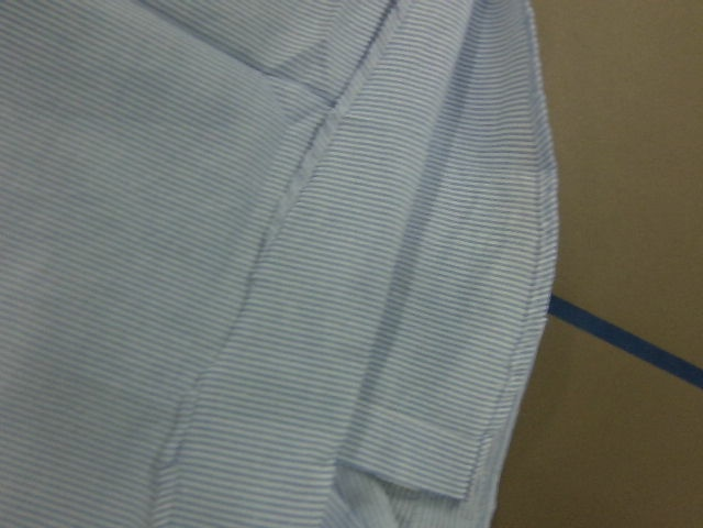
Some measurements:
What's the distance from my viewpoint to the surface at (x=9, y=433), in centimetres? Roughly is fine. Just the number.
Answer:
18
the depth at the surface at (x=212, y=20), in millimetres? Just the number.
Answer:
224
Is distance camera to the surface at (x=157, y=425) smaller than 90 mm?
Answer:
no
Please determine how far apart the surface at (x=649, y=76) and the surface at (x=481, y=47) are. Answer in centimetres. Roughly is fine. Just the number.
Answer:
11
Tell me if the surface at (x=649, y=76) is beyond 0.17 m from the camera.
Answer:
yes
